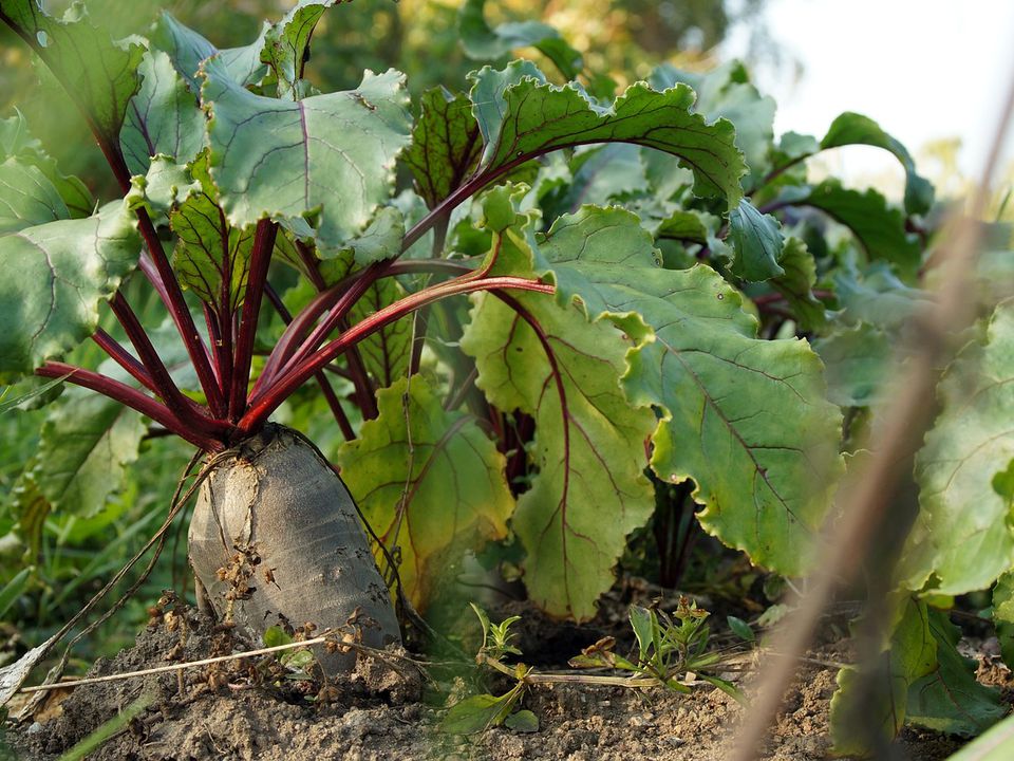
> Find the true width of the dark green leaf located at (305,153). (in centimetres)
I'd say 6.4 cm.
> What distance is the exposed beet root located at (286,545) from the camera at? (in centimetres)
The camera is 57.9 cm from the exposed beet root located at (286,545).
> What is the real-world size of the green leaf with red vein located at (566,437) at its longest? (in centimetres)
Roughly 17.2 cm.
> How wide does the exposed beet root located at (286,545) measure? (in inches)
2.8 in, roughly.
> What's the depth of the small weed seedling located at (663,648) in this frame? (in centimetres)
Maybe 55.7 cm.
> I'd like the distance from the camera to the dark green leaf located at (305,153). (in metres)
Somewhere near 0.502 m.
